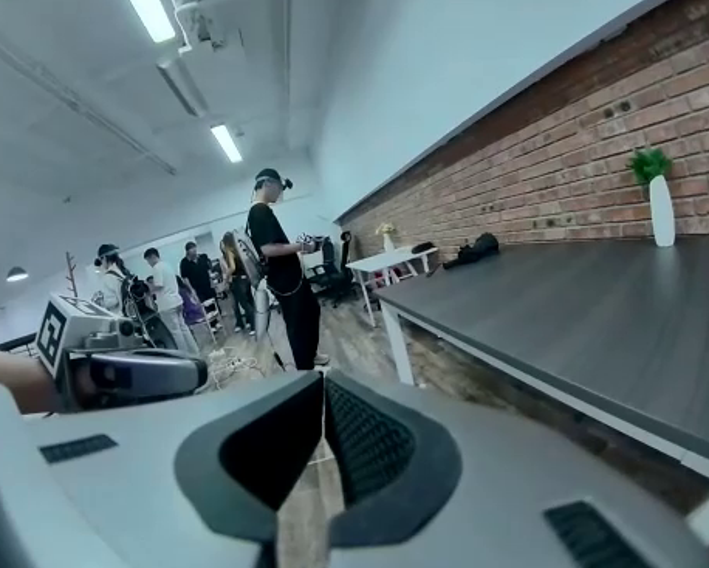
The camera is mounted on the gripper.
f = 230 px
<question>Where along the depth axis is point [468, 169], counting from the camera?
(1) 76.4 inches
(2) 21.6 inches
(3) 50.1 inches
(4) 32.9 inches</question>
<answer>(3) 50.1 inches</answer>
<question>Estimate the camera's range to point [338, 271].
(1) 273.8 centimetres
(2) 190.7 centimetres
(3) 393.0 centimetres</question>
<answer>(3) 393.0 centimetres</answer>
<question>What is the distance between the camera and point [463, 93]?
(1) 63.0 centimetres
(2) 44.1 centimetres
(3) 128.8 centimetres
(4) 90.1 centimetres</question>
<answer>(4) 90.1 centimetres</answer>
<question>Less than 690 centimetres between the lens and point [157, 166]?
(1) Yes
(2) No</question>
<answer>(1) Yes</answer>
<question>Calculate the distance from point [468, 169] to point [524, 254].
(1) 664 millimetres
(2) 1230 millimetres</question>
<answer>(1) 664 millimetres</answer>
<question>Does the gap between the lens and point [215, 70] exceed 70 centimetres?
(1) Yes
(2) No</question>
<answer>(1) Yes</answer>
